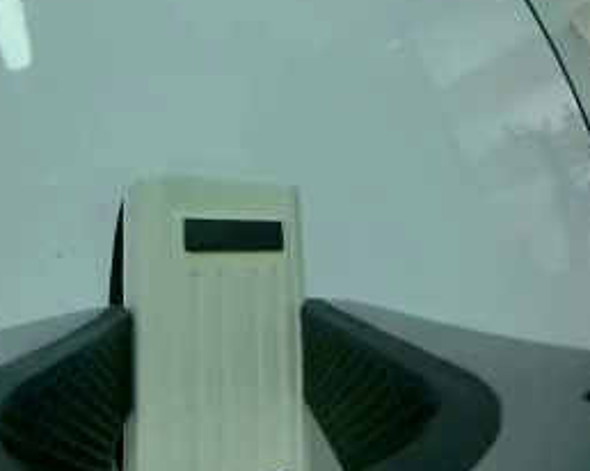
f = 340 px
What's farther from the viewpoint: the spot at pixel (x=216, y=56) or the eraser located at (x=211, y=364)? spot at pixel (x=216, y=56)
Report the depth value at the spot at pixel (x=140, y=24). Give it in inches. 4.9
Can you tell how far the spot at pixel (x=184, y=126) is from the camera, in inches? 5.3
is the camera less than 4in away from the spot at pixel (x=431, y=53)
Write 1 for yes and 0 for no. 0
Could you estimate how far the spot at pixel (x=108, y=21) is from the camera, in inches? 4.6
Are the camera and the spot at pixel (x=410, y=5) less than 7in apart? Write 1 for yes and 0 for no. 0
